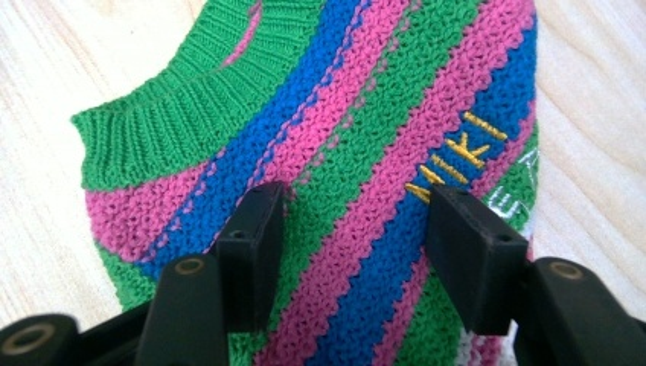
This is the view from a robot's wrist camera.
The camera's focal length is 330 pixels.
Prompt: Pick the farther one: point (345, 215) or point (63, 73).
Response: Point (63, 73).

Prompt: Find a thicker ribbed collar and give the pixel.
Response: (175, 121)

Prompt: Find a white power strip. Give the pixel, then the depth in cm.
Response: No white power strip in this image.

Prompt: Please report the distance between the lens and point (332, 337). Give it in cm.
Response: 8.5 centimeters.

